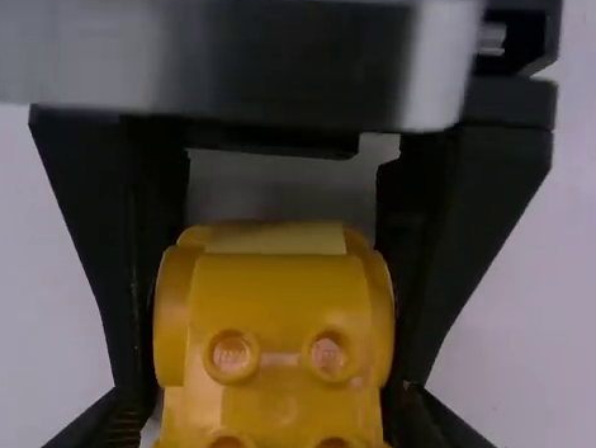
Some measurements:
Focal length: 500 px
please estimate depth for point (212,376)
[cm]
8.4 cm or so.

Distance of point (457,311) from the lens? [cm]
Its depth is about 10.8 cm.

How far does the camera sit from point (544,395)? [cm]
14.5 cm from the camera.

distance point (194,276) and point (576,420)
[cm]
Roughly 11.8 cm.

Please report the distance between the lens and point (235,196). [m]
It's roughly 0.162 m from the lens.

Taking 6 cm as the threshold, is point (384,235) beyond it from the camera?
Yes

